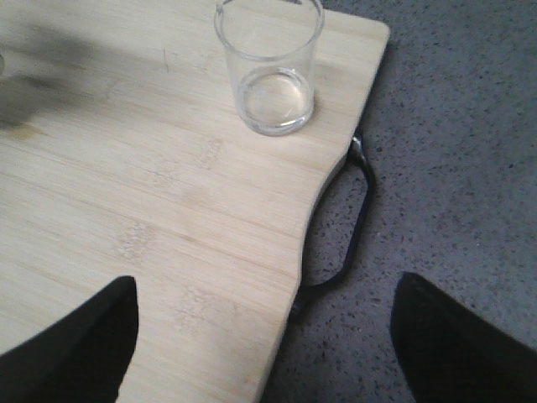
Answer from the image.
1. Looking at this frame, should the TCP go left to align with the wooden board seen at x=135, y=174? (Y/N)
Y
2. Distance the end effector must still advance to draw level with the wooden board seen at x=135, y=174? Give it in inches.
4.5in along the approach axis.
